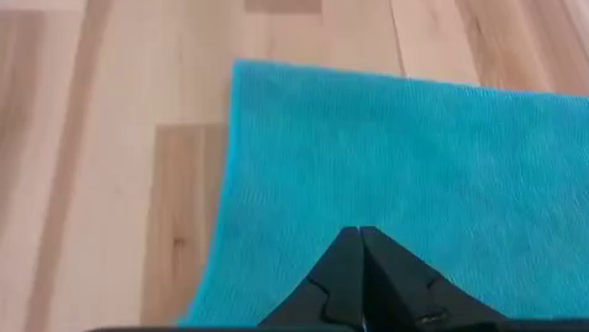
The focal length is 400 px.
* **the towel near (463,195) camera depth:** 19.2 cm
* **camera depth of pixel (534,161):** 20.2 cm
* **pixel (20,168) distance from viewpoint:** 18.7 cm
* **pixel (22,103) camera range:** 20.1 cm
* **pixel (582,256) z-depth:** 18.3 cm
* **camera depth of pixel (431,14):** 24.4 cm
